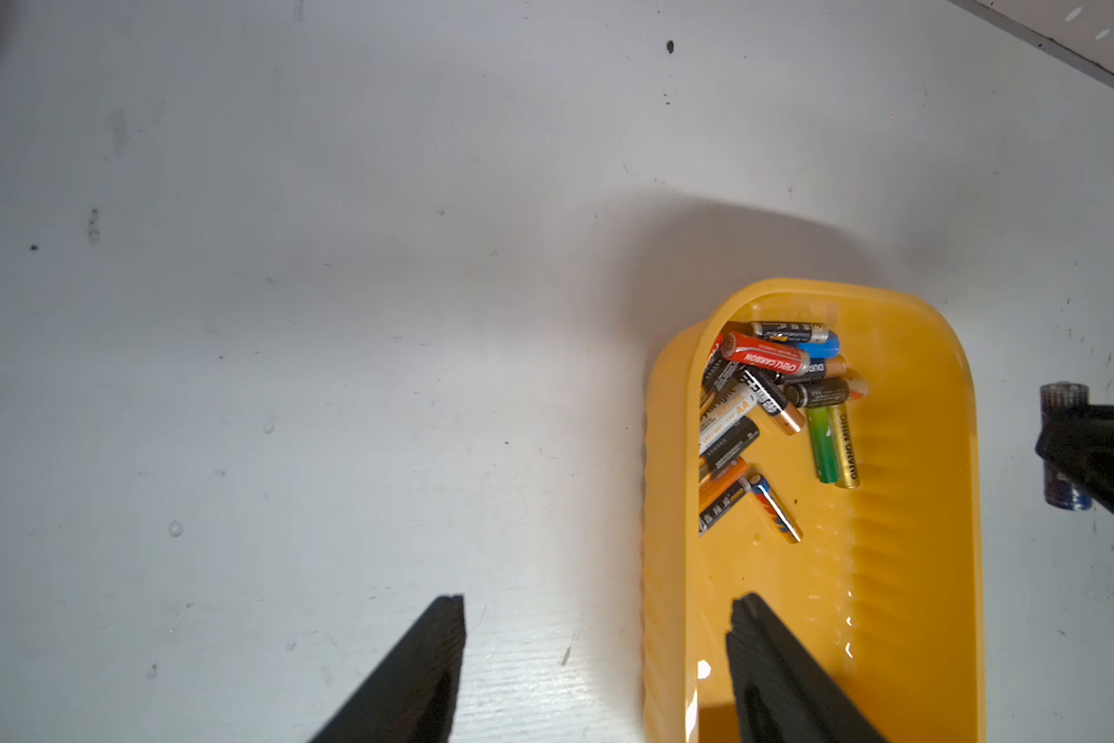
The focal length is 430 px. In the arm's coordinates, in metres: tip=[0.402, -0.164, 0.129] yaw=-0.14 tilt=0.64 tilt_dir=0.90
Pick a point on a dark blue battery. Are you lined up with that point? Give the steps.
Dark blue battery: at (1062, 399)
Where the gripper would land if lowered vertically: (517, 503)
Error right in the picture ≈ 0.199 m
Error up in the picture ≈ 0.044 m
Picture right, in the arm's axes = (cos(yaw), sin(yaw)) = (cos(-0.14), sin(-0.14)) = (0.990, -0.140)
Picture up, in the arm's axes = (-sin(yaw), cos(yaw)) = (0.140, 0.990)
Move = error right × picture right + error up × picture up = 0.199 × (0.990, -0.140) + 0.044 × (0.140, 0.990) = (0.203, 0.016) m
Target = tip + move = (0.402, -0.164) + (0.203, 0.016) = (0.605, -0.148) m
Distance to move = √(0.203² + 0.016²) = 0.204 m
Lined up (within 0.02 m)? 0.204 ≥ 0.02, so no
